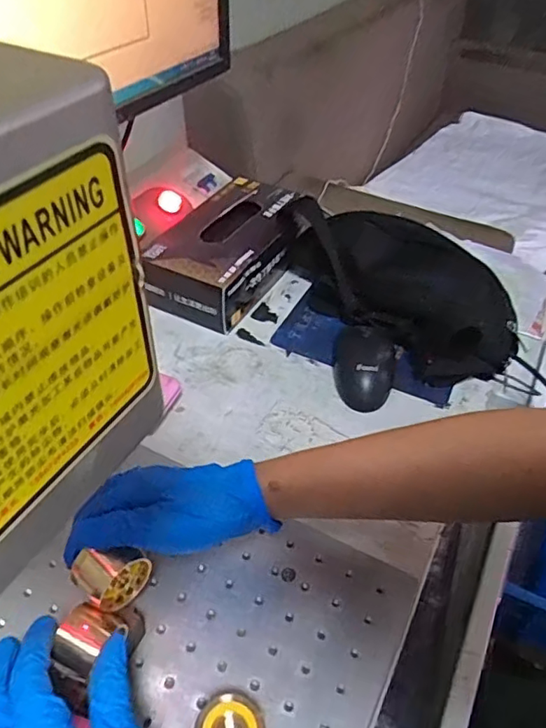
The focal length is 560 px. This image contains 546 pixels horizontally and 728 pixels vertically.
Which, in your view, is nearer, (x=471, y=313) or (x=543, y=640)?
(x=471, y=313)

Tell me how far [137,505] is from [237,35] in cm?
230.5

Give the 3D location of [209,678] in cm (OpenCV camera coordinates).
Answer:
(-4.2, 20.7, 36.9)

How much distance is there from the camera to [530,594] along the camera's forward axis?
24.64 inches

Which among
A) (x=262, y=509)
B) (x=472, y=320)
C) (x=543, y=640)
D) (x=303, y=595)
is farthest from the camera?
(x=543, y=640)

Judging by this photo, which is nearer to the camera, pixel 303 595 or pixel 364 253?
pixel 303 595

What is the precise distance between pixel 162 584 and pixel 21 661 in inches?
4.66

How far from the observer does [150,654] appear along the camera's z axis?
37.8 centimetres

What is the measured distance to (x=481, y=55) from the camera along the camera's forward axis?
1.696 m

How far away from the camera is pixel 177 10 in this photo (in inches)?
22.10

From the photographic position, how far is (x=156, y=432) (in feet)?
1.688

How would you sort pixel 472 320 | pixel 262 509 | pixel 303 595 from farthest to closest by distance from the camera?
1. pixel 472 320
2. pixel 303 595
3. pixel 262 509

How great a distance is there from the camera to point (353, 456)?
36.7 cm

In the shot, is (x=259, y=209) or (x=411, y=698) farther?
(x=259, y=209)

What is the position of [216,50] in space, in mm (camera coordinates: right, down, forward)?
(-64, -353, 632)

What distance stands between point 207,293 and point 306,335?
0.386 feet

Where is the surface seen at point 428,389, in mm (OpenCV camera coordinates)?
(157, 26, 566)

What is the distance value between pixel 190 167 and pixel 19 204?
2.348 feet

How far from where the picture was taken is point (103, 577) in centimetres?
34.3

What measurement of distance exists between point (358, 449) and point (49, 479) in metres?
0.268

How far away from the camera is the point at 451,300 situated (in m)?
0.594

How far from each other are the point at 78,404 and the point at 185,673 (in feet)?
1.024

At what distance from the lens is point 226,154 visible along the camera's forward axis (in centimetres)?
128.4
